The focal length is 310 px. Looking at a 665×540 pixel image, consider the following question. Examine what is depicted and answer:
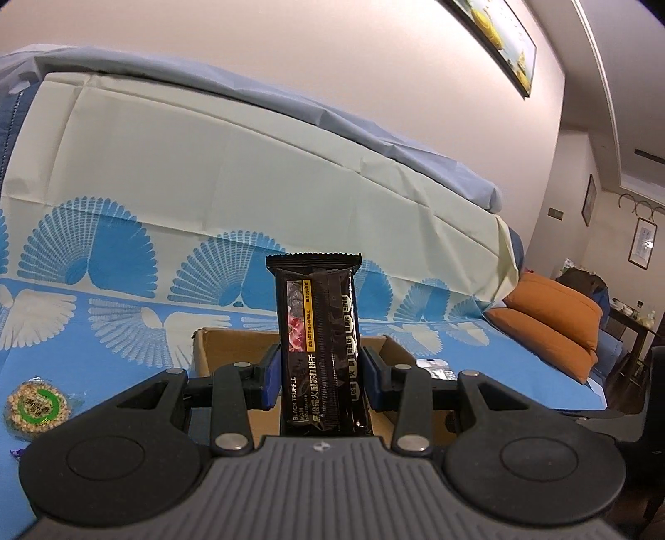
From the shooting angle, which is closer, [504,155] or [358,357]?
[358,357]

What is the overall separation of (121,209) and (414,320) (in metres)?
0.83

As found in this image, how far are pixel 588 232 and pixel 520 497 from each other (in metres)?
4.26

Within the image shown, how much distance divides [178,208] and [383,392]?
1.666 ft

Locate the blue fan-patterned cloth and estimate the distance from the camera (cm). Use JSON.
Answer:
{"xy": [124, 344], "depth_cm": 40.5}

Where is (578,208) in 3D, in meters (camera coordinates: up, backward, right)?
(0.736, -2.389, 2.701)

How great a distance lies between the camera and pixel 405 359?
16.35 inches

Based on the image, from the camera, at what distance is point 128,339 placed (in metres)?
0.42

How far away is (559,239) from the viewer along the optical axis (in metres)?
2.44

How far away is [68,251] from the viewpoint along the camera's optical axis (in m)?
0.39

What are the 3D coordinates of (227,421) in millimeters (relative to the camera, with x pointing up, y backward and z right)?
(-34, -65, -23)

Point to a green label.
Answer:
(36,408)

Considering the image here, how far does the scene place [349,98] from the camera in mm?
752

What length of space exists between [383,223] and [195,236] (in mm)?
461

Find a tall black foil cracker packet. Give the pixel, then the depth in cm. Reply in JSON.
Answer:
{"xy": [318, 344], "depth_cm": 14.7}

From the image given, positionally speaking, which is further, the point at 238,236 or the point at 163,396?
the point at 238,236

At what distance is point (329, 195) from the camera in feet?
2.18

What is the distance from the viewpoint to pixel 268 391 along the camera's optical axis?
100 mm

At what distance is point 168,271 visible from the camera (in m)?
0.50

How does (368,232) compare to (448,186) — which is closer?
(368,232)
